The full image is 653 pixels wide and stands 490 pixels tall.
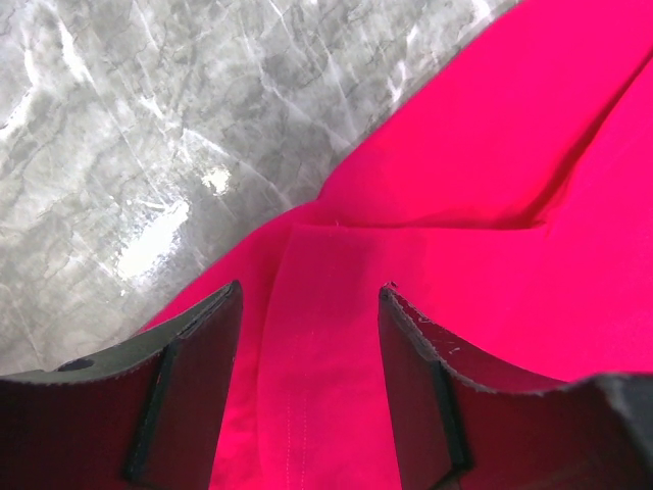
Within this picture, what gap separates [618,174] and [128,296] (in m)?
0.243

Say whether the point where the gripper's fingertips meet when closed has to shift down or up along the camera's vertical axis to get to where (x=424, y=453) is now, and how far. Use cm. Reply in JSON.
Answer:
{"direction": "down", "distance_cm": 2.4}

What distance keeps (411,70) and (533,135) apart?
64 millimetres

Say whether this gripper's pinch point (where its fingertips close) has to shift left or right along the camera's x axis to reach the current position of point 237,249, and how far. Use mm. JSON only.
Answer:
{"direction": "left", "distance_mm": 32}

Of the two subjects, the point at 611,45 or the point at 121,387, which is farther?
the point at 611,45

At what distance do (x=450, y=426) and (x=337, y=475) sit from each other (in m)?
0.160

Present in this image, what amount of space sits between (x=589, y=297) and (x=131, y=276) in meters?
0.231

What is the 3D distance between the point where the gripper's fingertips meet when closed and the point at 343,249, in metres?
0.031

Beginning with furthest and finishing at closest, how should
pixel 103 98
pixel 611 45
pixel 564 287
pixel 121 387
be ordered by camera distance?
pixel 564 287, pixel 611 45, pixel 103 98, pixel 121 387

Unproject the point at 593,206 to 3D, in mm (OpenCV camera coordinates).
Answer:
(136, -21, 201)

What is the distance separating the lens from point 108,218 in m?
0.166

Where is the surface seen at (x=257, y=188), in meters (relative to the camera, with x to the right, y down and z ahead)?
(-0.029, -0.026, 0.174)

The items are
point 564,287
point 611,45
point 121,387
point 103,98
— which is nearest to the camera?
point 121,387

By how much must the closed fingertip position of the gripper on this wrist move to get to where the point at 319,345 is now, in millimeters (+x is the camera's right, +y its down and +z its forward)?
(4, 27, 34)

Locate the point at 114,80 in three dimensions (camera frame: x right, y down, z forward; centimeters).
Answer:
(-8.3, -6.6, 15.6)

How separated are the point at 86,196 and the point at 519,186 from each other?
0.192m

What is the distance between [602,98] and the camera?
0.184 metres

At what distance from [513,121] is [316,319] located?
126 mm

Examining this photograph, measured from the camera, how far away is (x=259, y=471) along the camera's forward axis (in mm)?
192

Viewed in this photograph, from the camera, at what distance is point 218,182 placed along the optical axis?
171 mm

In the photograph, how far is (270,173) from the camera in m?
0.174

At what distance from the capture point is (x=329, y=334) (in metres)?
0.182

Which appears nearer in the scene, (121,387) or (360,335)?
(121,387)

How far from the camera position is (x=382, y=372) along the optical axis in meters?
0.194

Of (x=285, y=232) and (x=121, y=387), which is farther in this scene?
(x=285, y=232)

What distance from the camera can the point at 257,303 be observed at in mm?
174

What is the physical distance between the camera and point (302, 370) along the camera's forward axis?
0.186m
